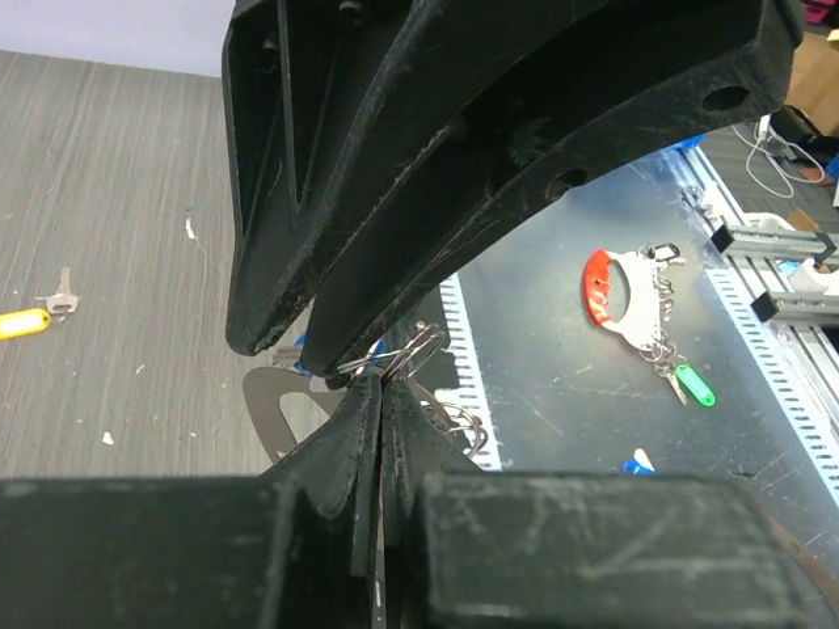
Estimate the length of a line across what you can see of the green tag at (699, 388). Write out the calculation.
Physical span: about 5.1 cm
Edge pixels: (678, 366), (713, 404)
Span in the image = sqrt((713 - 678)^2 + (404 - 366)^2) = 52 px
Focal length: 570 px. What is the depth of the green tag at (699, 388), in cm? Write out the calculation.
Depth = focal length * physical span / span in the image = 570 * 5.1 / 52 = 55.9 cm
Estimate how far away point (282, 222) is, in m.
0.127
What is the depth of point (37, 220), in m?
0.545
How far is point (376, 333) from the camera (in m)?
0.143
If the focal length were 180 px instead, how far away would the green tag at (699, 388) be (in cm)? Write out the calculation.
Depth = focal length * physical span / span in the image = 180 * 5.1 / 52 = 17.7 cm
